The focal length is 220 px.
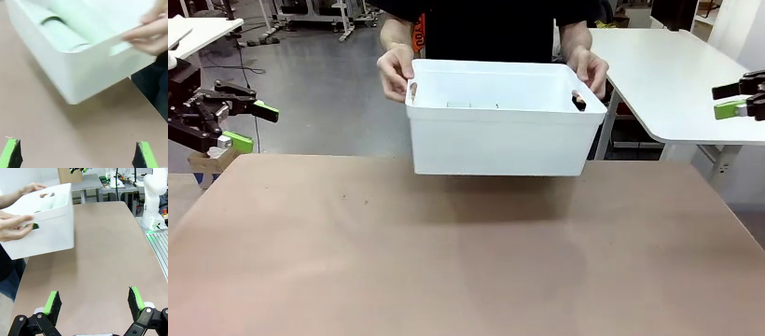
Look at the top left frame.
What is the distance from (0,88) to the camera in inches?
23.30

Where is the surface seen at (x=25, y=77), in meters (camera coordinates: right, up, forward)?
(-0.177, 0.019, 0.621)

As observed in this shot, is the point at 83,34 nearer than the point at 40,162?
No

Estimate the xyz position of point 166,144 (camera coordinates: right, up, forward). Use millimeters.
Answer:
(197, -143, 464)

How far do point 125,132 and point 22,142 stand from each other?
0.804ft

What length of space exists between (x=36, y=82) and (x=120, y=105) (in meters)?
0.249

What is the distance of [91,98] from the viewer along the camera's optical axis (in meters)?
0.563

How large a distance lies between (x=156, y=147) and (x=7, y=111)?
0.389 m

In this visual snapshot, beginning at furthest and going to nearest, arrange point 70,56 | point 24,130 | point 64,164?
point 24,130
point 64,164
point 70,56

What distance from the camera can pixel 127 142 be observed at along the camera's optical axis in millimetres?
473

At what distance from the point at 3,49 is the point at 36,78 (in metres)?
0.210

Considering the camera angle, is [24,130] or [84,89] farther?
[24,130]

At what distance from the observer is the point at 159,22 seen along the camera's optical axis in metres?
0.293

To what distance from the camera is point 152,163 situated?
10.6 cm

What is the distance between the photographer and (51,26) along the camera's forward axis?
518mm

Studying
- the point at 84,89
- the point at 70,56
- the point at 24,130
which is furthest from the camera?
the point at 24,130

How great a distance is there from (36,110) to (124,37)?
1.052 feet

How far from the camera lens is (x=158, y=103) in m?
0.755

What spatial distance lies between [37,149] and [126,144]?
0.674ft

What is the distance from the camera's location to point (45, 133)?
49.3 cm

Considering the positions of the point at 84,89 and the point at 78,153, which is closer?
the point at 84,89

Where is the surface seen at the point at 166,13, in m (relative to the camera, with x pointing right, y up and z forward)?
(0.130, 0.107, 0.300)

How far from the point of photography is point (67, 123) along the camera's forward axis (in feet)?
1.686
